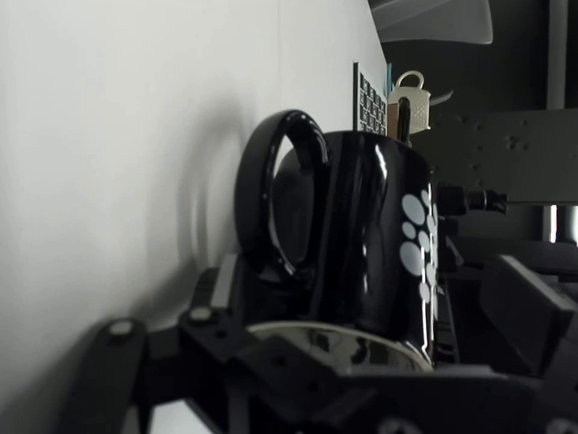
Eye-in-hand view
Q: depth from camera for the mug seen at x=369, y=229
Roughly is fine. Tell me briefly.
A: 175 millimetres, roughly.
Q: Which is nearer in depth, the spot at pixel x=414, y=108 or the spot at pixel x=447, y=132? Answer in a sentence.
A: The closer one is the spot at pixel x=414, y=108.
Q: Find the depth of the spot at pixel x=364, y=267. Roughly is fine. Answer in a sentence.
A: I'd say 168 millimetres.
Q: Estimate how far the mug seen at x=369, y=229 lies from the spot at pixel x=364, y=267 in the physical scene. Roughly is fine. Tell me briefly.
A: About 16 millimetres, straight-line.
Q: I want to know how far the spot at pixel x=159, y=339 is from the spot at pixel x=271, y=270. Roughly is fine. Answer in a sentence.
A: It's about 55 millimetres.
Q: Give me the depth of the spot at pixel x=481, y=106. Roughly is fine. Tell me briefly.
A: Estimated at 5161 millimetres.
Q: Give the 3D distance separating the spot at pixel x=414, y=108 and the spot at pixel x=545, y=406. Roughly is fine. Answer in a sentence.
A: They're about 1102 millimetres apart.
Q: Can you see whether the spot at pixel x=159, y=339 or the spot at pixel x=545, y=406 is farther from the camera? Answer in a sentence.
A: The spot at pixel x=159, y=339 is further.
